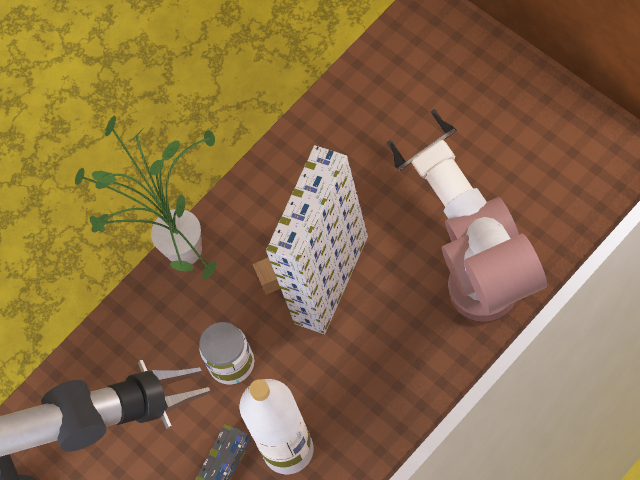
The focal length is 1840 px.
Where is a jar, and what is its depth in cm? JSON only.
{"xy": [226, 353], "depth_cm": 311.7}
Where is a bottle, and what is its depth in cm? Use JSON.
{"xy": [276, 426], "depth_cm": 291.1}
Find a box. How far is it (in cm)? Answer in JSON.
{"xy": [318, 239], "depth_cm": 299.4}
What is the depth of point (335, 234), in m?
3.080
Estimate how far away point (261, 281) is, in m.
3.228
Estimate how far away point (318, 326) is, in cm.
319.3
